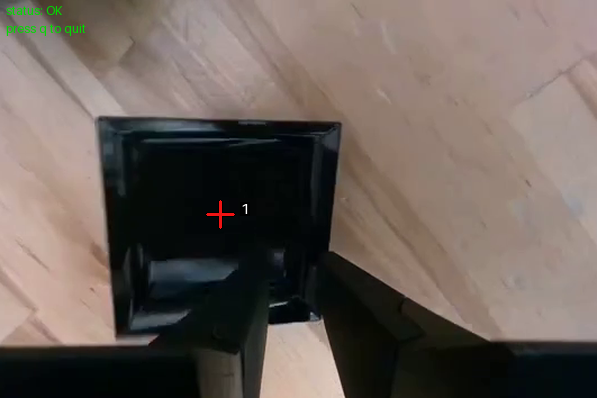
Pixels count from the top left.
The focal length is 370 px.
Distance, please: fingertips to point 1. approximately 2.9 centimeters
